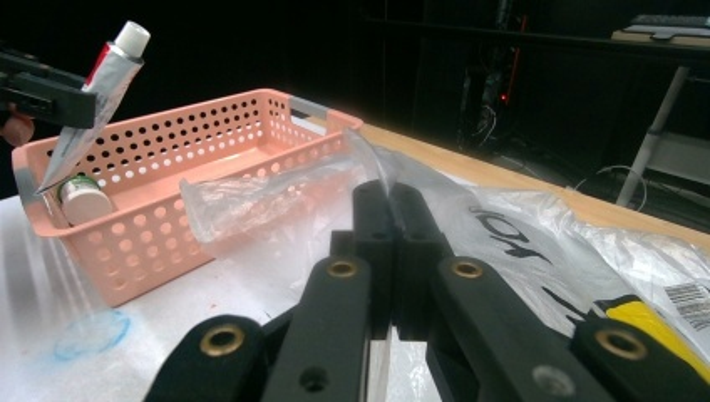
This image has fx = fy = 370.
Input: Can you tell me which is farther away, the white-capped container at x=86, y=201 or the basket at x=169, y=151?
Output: the basket
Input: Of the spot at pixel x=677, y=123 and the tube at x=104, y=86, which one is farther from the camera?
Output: the spot at pixel x=677, y=123
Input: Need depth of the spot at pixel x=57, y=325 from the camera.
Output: 27.4 cm
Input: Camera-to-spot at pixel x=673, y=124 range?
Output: 128.5 cm
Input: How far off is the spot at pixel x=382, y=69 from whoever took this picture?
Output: 147.7 cm
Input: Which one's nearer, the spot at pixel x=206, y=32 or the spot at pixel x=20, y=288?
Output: the spot at pixel x=20, y=288
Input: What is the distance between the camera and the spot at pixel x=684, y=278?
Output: 27.6 cm
